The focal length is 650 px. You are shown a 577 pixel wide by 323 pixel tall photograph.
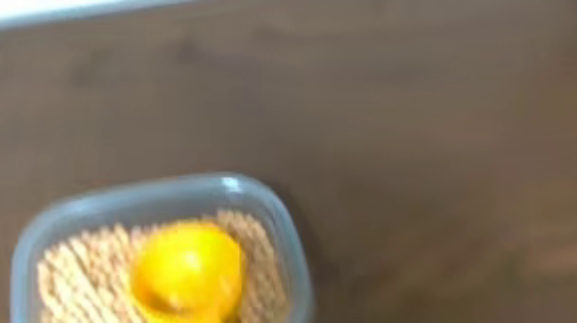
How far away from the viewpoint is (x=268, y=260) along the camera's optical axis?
0.385m

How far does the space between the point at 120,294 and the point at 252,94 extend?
23.2 cm

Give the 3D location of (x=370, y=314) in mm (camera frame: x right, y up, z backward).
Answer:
(52, -100, -430)

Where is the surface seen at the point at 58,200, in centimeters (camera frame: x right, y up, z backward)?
(-17.1, -2.9, -46.9)

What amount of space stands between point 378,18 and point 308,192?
0.219 meters

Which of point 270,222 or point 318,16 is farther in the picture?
point 318,16

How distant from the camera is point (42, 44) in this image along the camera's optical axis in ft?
1.881

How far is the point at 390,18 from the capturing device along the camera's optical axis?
0.624 metres

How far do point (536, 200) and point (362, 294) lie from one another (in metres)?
0.159

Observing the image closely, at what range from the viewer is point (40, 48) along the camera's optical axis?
569mm

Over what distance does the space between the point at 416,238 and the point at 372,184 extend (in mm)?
54

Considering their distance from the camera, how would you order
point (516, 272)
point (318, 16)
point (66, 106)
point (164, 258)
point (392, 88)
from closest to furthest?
point (164, 258), point (516, 272), point (66, 106), point (392, 88), point (318, 16)

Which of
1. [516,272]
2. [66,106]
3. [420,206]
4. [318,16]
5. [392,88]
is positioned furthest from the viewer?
[318,16]

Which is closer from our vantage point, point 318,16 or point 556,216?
point 556,216

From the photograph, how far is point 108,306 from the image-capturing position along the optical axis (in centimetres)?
36.7

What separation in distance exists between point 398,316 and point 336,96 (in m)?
0.201

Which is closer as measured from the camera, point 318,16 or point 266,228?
point 266,228

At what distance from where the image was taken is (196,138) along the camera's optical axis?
1.687 feet

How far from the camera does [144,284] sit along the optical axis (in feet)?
1.201

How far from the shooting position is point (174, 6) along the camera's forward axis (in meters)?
0.616

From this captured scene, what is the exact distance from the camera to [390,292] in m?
0.442

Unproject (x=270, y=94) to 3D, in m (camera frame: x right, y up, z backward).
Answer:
(-0.016, 0.057, -0.551)

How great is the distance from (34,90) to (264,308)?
30.3 centimetres
